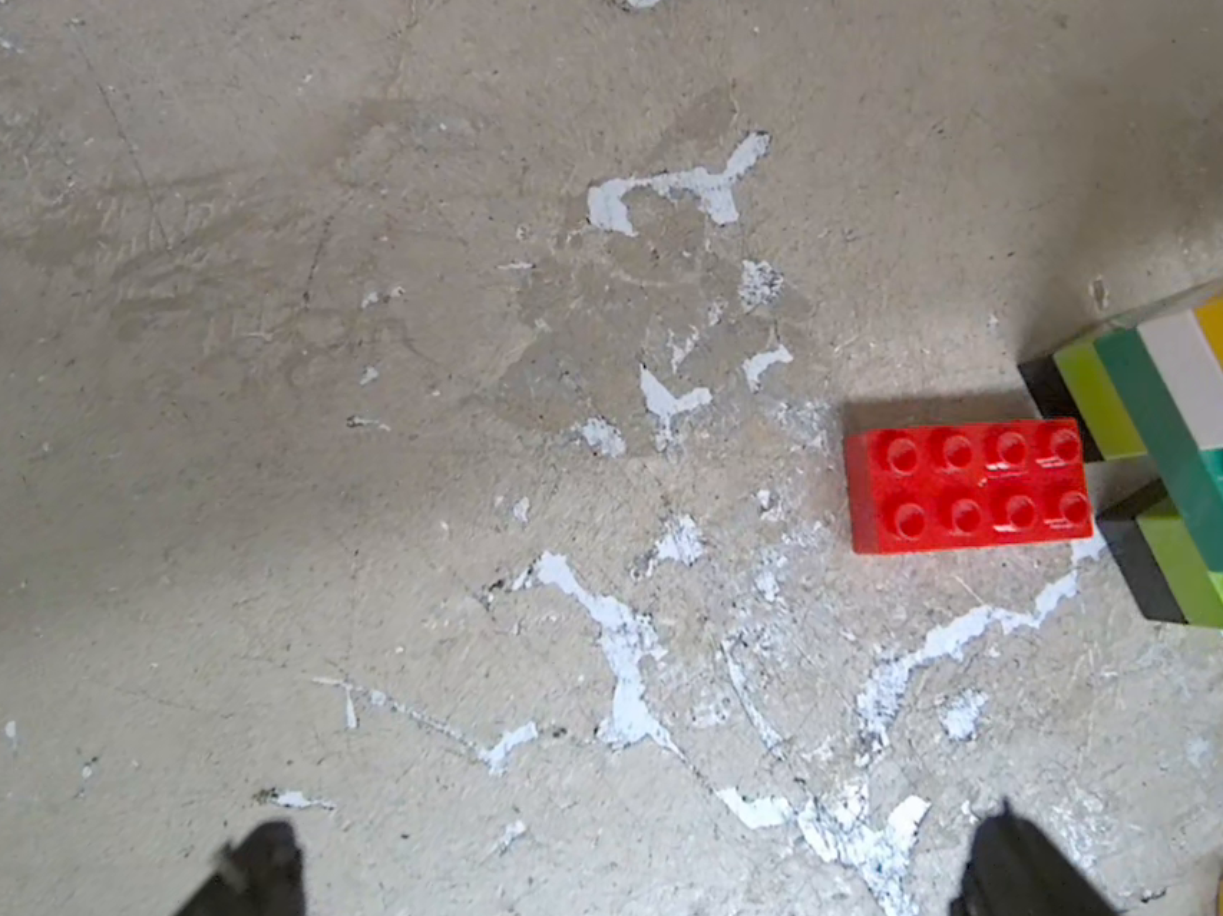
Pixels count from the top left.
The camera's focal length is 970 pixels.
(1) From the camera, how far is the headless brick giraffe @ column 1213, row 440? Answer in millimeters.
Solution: About 220 millimeters.
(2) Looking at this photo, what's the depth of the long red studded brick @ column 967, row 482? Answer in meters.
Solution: About 0.265 meters.
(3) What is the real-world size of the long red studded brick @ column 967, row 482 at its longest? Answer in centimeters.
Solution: About 6.8 centimeters.
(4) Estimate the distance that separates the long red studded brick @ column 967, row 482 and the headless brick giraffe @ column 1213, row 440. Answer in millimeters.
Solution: About 63 millimeters.
